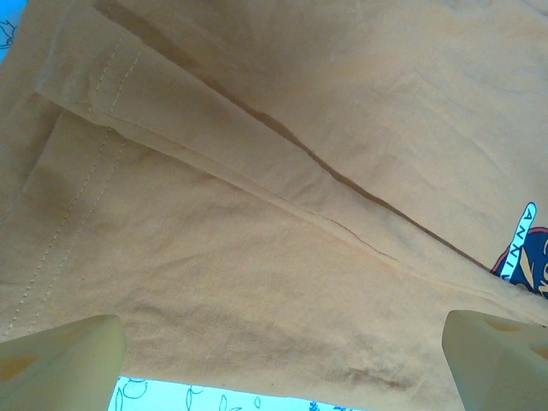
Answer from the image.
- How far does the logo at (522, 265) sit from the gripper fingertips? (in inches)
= 11
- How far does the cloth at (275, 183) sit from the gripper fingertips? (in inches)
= 3
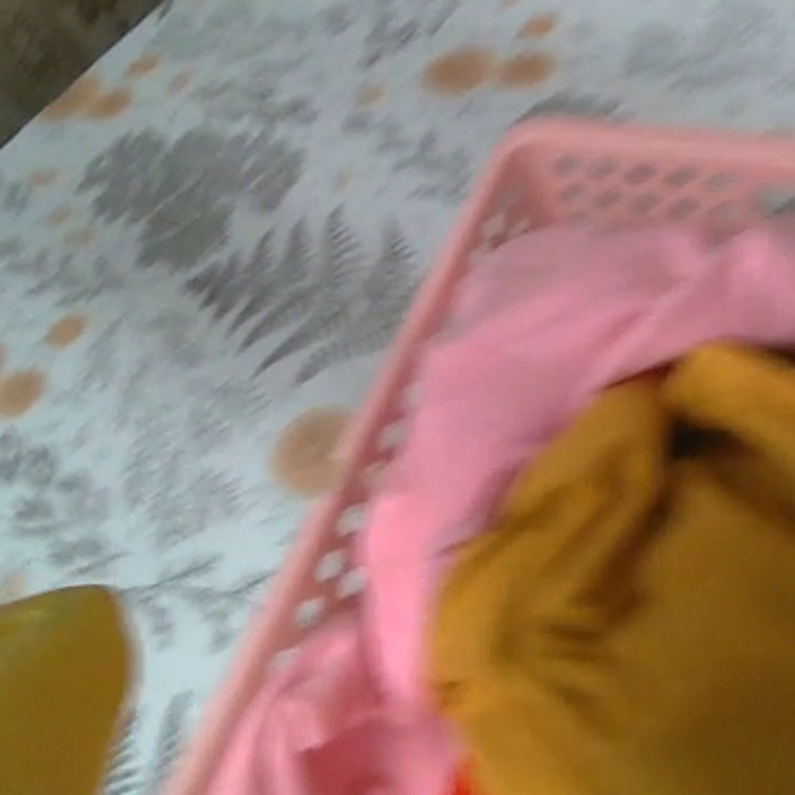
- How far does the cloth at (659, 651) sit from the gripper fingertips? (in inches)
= 4
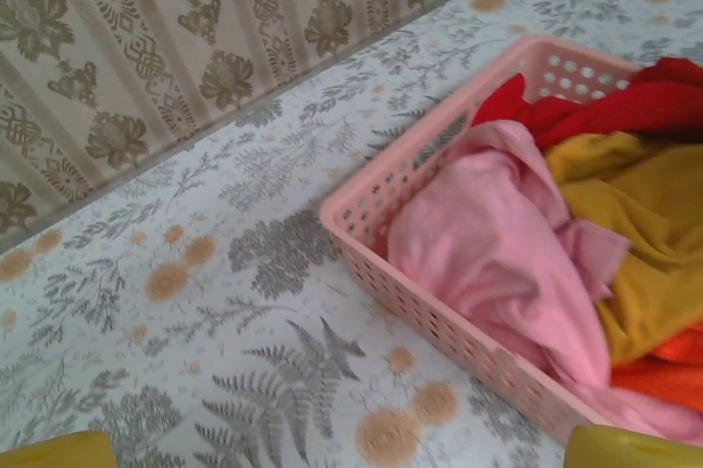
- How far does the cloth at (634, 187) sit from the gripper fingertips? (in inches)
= 9
